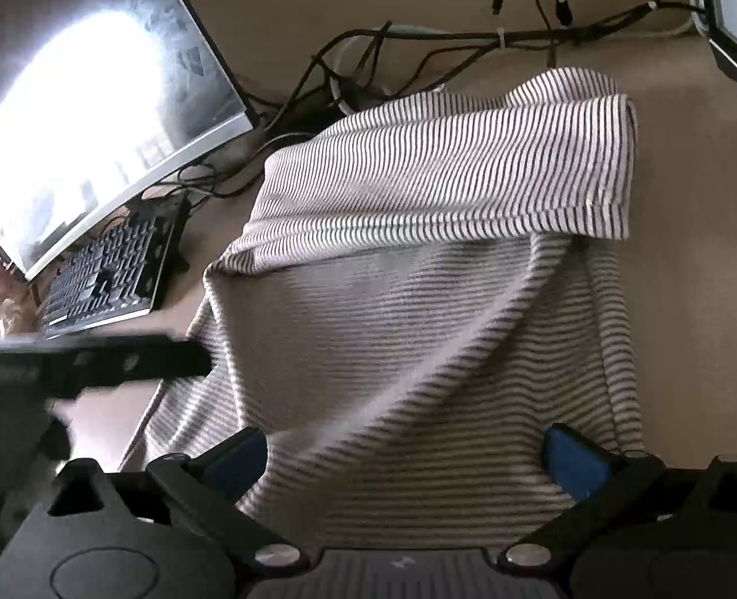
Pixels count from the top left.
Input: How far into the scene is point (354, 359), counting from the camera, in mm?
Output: about 193 millimeters
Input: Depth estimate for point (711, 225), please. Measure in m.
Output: about 0.153 meters
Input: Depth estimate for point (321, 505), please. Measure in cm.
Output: about 14.2 centimeters
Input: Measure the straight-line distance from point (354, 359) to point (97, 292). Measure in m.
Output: about 0.413 meters
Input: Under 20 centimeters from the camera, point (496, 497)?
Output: yes
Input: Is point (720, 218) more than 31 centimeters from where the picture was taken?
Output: no
